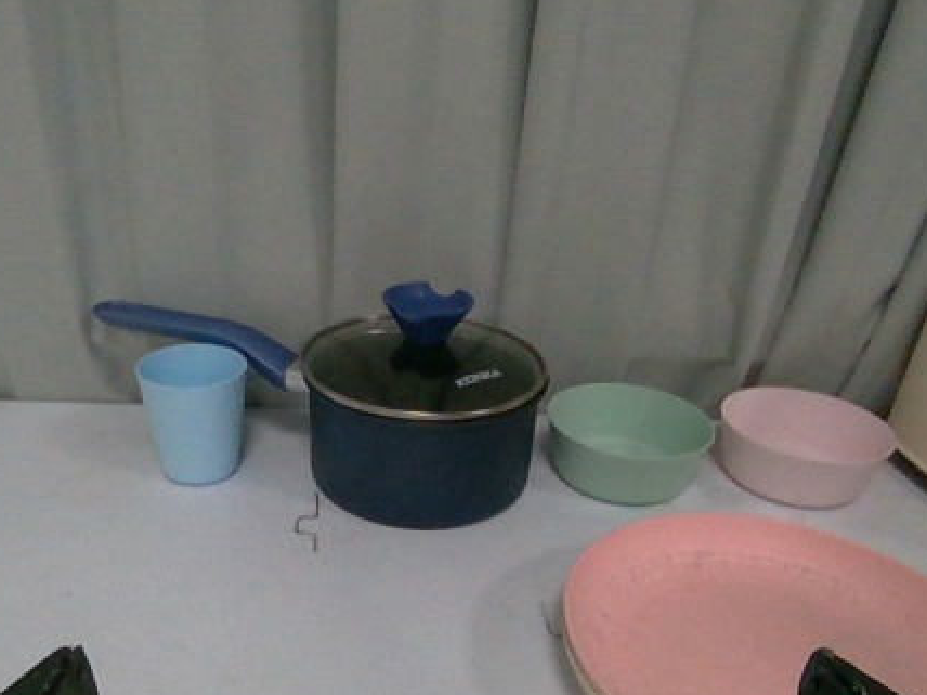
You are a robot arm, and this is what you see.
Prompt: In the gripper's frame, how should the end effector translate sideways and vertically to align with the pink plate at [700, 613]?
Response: right by 19.4 centimetres / down by 25.0 centimetres

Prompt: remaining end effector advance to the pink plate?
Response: 31.3 centimetres

